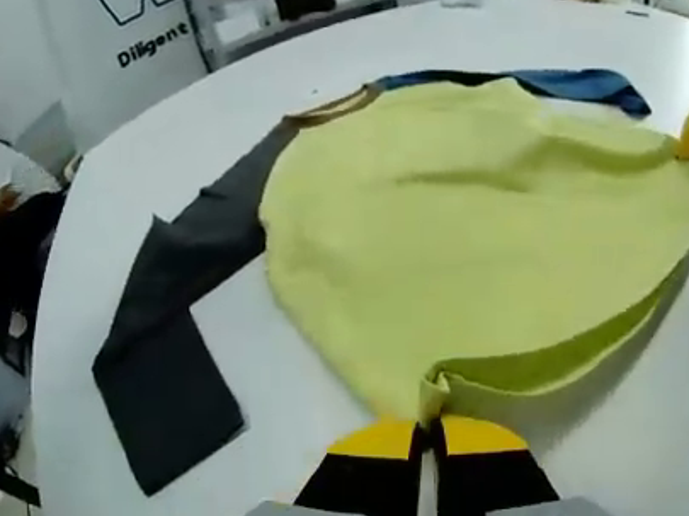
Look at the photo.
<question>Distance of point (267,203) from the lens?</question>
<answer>Around 29.3 centimetres.</answer>
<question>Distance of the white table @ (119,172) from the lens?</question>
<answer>Around 53.1 centimetres.</answer>
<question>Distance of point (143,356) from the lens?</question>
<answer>Around 22.7 centimetres.</answer>
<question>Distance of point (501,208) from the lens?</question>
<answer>Around 22.2 centimetres.</answer>
